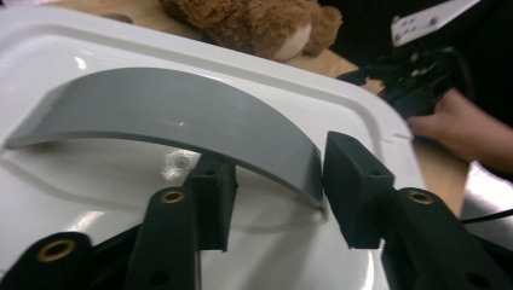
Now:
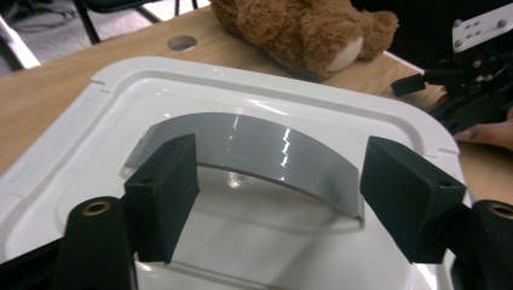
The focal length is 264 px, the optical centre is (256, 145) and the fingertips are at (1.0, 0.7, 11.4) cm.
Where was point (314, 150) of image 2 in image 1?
[276, 122]
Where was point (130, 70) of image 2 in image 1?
[23, 20]
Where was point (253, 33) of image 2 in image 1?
[197, 13]
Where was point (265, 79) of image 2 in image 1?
[210, 50]
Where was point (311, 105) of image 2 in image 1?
[261, 85]
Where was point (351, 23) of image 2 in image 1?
[300, 9]
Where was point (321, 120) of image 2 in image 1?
[275, 99]
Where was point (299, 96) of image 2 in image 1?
[247, 74]
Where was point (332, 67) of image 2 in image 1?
[280, 53]
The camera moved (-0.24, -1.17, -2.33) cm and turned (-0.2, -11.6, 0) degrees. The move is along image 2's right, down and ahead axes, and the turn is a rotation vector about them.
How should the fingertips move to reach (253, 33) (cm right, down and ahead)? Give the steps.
Same point in image 1: (197, 13)
Lens distortion: small
With the camera's turn undone = (197, 13) rotated by (0.2, 11.6, 0) degrees = (251, 15)
Disparity in y = 15 - 33 = -18 px
Pixels from centre = 15 - 145 = -130 px
Depth = (focal length × move down - pixels from centre × move ahead) / disparity = (264 × (-1.17) - (-130) × (-2.33)) / (-18) = (-308.88 - 302.9) / (-18) = -611.78 / (-18) = 34.0 cm
Right of the camera ≈ -0.4 cm
Down from the camera ≈ -14.6 cm
From the fingertips = (right, down, depth) - fingertips = (-0.4, -14.6, 34.0) - (1.0, 0.7, 11.4) = (-1.4, -15.3, 22.6) cm
Would the fingertips close on that exact spot? no
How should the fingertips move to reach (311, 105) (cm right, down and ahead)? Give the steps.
Same point in image 1: (261, 85)
Lens distortion: small
With the camera's turn undone = (261, 85) rotated by (0.2, 11.6, 0) degrees = (315, 83)
Disparity in y = 83 - 105 = -22 px
Pixels from centre = 83 - 145 = -62 px
Depth = (focal length × move down - pixels from centre × move ahead) / disparity = (264 × (-1.17) - (-62) × (-2.33)) / (-22) = (-308.88 - 144.46) / (-22) = -453.34 / (-22) = 20.6 cm
Right of the camera = (x - centre x) × depth / focal length = (311 - 256) × 20.6 / 264 = 4.3 cm
Down from the camera = (y - centre y) × depth / focal length = (105 - 145) × 20.6 / 264 = -3.1 cm
From the fingertips = (right, down, depth) - fingertips = (4.3, -3.1, 20.6) - (1.0, 0.7, 11.4) = (3.3, -3.8, 9.2) cm
Would the fingertips close on that exact spot? no
